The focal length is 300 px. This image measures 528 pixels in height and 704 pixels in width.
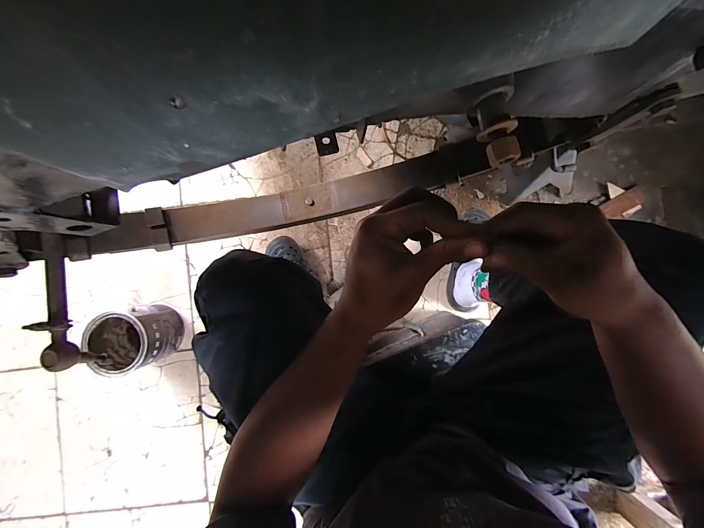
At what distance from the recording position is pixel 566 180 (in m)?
0.752

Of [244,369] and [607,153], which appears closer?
[244,369]

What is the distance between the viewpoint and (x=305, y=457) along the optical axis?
293 millimetres

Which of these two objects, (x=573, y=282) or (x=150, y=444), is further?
(x=150, y=444)

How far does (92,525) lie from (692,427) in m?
1.181

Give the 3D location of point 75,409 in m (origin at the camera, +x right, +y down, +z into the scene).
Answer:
(-0.718, 0.379, 0.776)

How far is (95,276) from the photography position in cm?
74.4

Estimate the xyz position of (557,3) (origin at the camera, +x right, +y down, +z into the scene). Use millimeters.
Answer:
(87, -111, 127)

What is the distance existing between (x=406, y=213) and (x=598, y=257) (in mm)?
140

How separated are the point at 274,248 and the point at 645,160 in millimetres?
1041

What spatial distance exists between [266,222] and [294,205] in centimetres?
6.1

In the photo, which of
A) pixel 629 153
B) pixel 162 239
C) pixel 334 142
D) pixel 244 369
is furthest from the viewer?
pixel 629 153

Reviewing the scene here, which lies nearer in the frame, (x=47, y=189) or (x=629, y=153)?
(x=47, y=189)

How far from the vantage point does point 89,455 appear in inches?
29.31

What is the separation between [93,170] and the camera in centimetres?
13.2

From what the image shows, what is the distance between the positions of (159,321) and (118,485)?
1.494 ft

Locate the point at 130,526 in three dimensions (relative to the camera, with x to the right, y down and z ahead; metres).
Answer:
(-0.559, 0.663, 0.756)

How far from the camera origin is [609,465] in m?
0.359

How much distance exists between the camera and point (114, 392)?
791mm

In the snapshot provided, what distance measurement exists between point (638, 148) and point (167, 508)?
5.209 feet

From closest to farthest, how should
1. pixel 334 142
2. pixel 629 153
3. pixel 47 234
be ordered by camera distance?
1. pixel 334 142
2. pixel 47 234
3. pixel 629 153

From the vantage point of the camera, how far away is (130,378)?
2.513 feet

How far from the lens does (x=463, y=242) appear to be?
233mm
